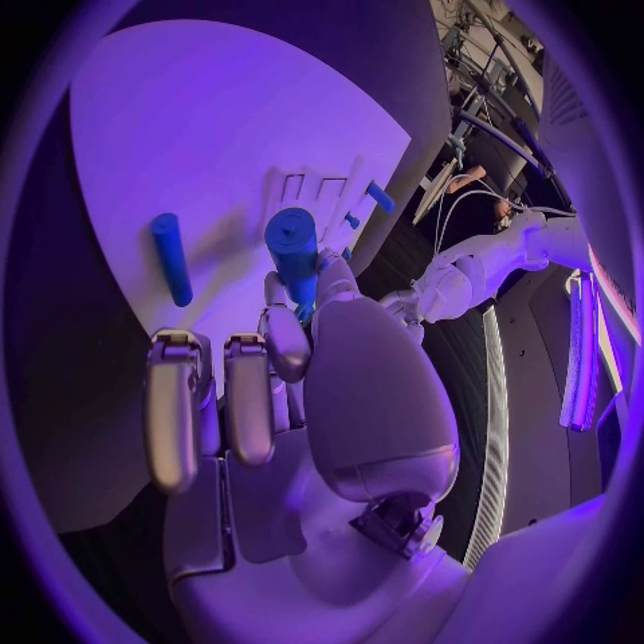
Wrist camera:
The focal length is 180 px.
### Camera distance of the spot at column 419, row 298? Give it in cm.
Roughly 32.9 centimetres

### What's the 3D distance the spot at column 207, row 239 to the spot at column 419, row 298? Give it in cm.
Roughly 36.0 centimetres

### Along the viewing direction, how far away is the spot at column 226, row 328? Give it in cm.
Roughly 19.3 centimetres

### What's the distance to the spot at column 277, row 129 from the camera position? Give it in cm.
Roughly 8.8 centimetres

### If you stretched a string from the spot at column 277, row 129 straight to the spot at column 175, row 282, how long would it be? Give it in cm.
Roughly 9.8 centimetres

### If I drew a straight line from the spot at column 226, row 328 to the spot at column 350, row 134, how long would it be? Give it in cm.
Roughly 21.0 centimetres

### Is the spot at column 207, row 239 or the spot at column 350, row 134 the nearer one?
The spot at column 207, row 239

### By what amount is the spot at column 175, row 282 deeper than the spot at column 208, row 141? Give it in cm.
Roughly 2.3 centimetres

